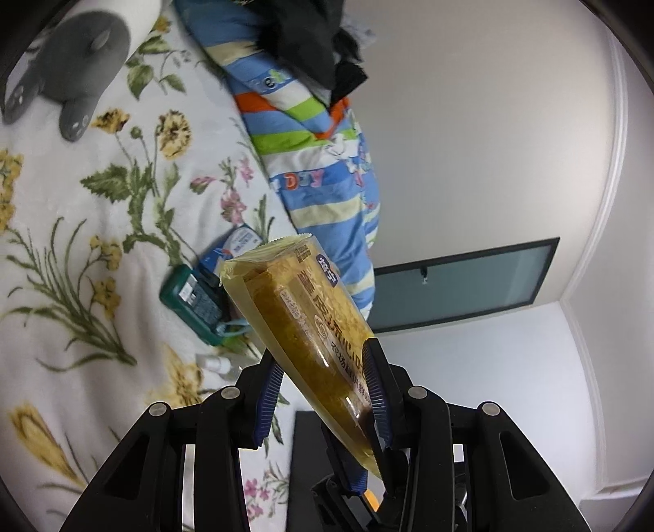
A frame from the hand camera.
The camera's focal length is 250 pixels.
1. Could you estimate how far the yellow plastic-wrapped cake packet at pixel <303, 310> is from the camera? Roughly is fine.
About 10 cm.
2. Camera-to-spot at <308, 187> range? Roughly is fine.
About 57 cm.
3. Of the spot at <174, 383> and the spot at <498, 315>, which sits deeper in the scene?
The spot at <498, 315>.
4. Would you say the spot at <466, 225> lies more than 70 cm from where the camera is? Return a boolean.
True
